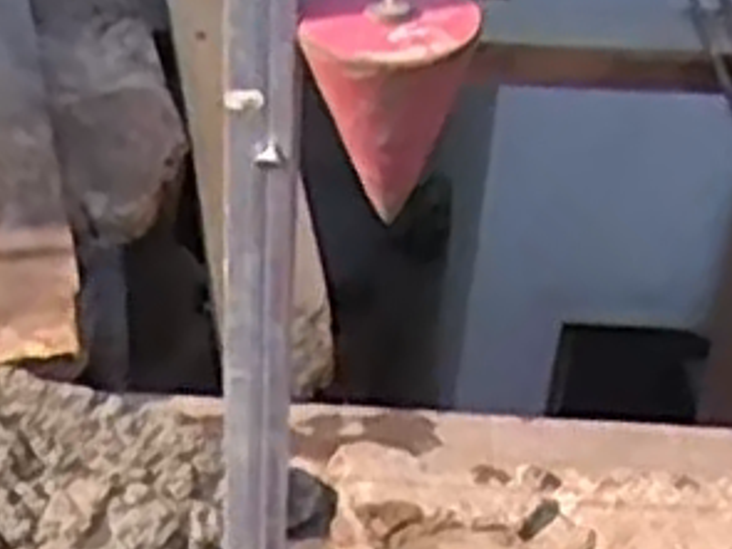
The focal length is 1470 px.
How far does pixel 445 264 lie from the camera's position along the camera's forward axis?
243.5cm

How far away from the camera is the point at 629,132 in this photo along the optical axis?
6.558ft

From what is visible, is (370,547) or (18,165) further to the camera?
(18,165)

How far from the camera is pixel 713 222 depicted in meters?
2.033

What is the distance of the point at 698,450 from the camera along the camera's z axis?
0.666 metres

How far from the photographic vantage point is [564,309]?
2.313m

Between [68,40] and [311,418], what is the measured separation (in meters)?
0.371

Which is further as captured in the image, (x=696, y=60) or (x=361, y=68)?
(x=696, y=60)

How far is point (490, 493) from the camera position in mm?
585

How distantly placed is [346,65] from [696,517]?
1.088 ft

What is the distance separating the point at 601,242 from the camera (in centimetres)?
217.5

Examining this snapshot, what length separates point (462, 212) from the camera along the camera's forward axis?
2325mm

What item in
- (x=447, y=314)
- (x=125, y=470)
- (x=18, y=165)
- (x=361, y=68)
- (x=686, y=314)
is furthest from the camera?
(x=447, y=314)

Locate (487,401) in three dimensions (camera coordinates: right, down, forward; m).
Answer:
(0.211, 0.219, 2.552)

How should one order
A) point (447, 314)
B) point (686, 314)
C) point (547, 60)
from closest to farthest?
point (547, 60), point (686, 314), point (447, 314)

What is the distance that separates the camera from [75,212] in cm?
76.8

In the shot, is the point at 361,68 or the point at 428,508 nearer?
the point at 361,68

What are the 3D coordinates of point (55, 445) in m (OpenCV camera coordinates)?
(-0.114, 0.063, 0.542)

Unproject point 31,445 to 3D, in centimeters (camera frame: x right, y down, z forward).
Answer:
(-12.4, 6.3, 54.5)

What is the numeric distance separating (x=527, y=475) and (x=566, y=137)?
150.6 centimetres

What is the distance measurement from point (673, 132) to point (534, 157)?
265 millimetres

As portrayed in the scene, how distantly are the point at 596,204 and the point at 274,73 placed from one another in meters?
1.822

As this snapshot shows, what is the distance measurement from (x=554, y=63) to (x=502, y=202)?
125.7 centimetres
